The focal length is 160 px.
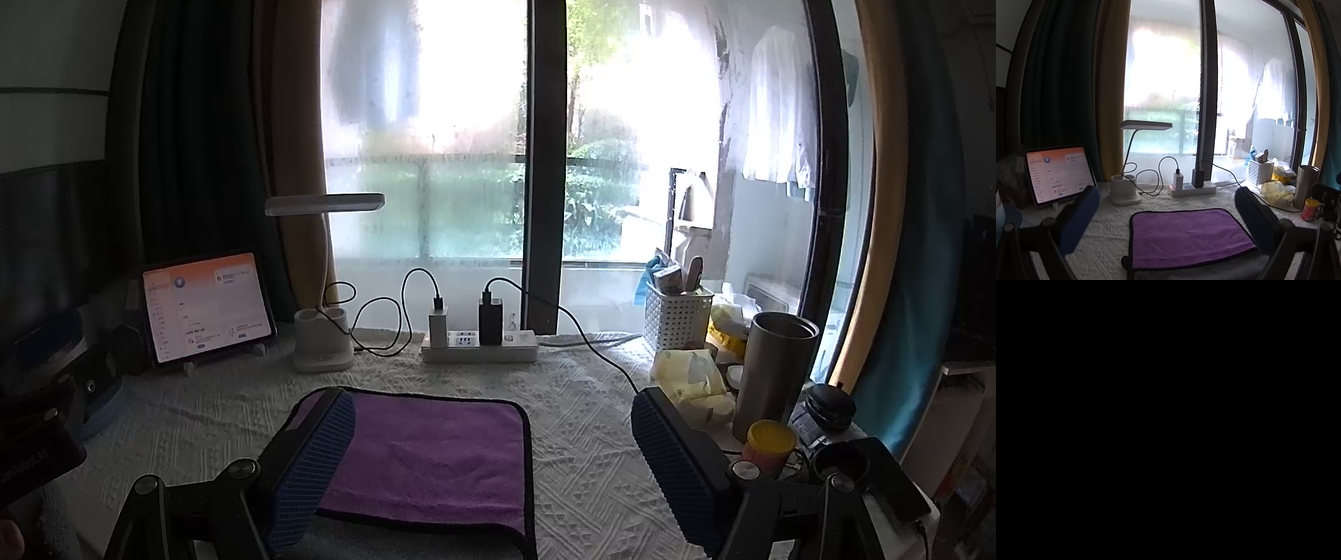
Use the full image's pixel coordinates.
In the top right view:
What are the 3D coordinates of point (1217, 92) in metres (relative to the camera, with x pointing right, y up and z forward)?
(0.240, 0.237, 0.763)

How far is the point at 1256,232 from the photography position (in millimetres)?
72

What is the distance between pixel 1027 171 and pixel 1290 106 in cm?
150.9

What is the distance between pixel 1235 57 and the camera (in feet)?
2.558

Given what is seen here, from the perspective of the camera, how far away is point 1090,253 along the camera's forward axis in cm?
25.5

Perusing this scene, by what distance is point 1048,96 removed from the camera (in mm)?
486

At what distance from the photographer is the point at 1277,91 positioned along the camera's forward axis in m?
0.904

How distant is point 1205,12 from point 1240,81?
44.3 centimetres

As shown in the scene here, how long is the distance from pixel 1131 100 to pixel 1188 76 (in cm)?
30.2

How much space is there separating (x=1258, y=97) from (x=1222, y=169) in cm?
49.0

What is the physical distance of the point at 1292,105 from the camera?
0.965m

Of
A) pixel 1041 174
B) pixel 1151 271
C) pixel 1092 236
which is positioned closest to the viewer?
pixel 1151 271

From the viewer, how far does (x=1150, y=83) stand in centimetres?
72.6

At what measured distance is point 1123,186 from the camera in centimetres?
52.6

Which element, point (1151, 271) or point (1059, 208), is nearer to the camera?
point (1151, 271)

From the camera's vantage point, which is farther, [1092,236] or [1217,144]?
[1217,144]

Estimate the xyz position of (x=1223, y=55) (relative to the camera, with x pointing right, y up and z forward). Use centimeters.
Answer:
(29.5, 45.5, 75.9)
